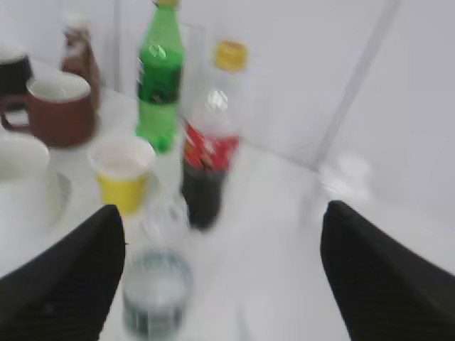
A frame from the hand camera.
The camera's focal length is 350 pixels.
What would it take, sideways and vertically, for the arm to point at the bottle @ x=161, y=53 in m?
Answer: 0.073 m left, 0.010 m up
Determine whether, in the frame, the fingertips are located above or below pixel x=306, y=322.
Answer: above
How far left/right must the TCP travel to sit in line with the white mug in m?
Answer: 0.191 m left
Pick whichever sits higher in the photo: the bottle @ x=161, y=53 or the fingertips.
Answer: the bottle @ x=161, y=53
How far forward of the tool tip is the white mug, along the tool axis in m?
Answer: 0.210 m
